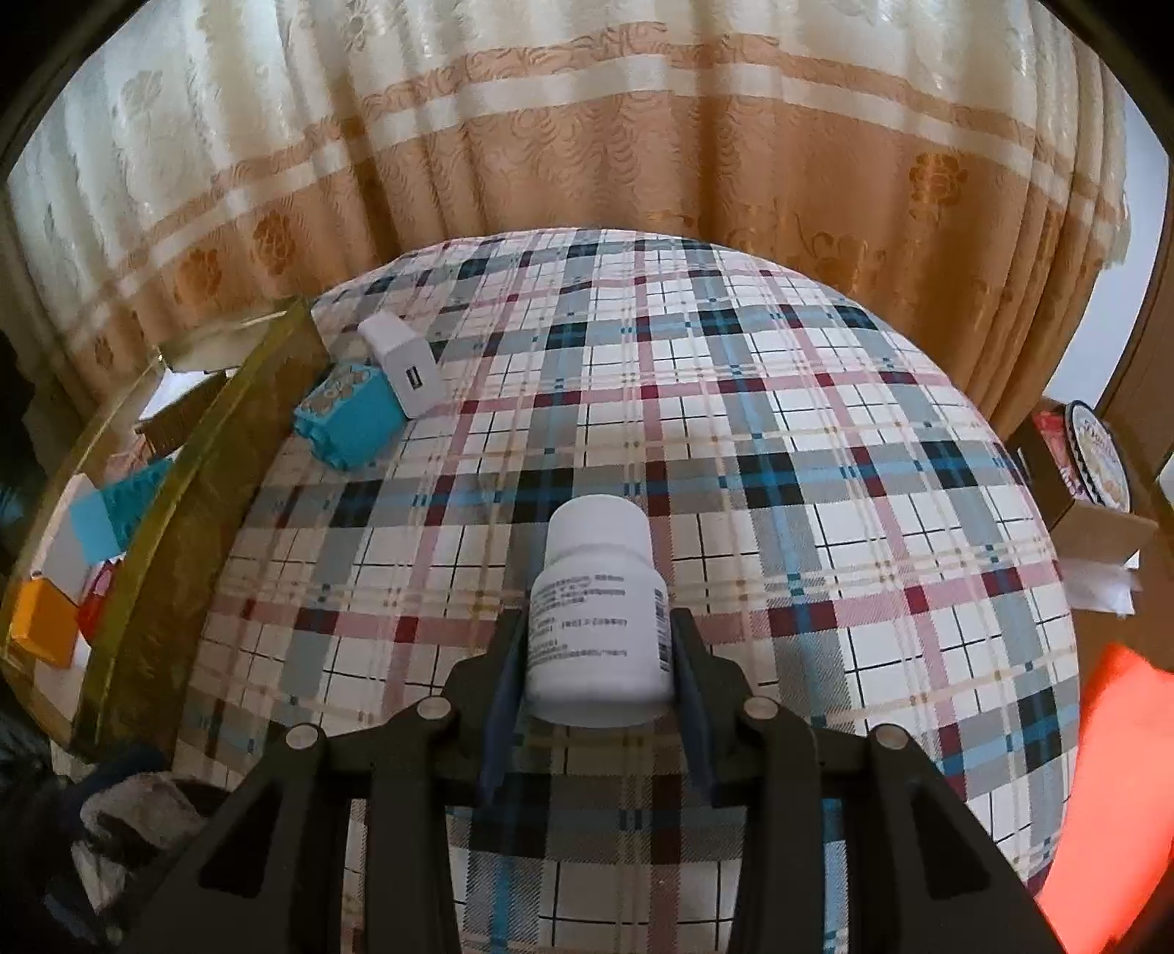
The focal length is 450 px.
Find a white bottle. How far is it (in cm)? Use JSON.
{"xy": [601, 647], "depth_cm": 9.1}
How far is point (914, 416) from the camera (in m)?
0.157
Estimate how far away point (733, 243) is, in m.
0.368
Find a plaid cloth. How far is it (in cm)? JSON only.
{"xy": [850, 534], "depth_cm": 13.2}
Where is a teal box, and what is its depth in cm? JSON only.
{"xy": [352, 412], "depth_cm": 17.1}
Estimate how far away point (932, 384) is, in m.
0.168
